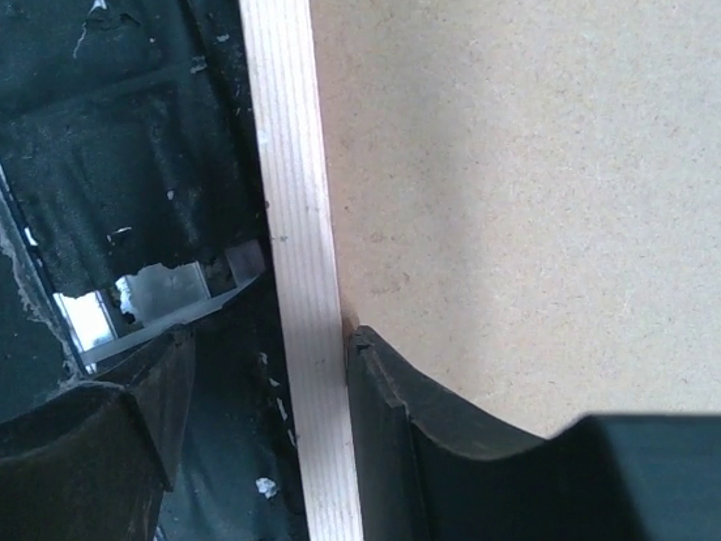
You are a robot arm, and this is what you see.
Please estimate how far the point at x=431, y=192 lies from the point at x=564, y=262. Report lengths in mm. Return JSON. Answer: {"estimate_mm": 43}
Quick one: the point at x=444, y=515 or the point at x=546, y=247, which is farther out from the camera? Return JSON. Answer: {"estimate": "point at x=546, y=247"}
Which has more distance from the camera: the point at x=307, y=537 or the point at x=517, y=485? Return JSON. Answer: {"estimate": "point at x=307, y=537"}
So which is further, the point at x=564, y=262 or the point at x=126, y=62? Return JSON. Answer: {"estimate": "point at x=564, y=262"}
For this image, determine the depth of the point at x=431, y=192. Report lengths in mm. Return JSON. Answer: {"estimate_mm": 152}
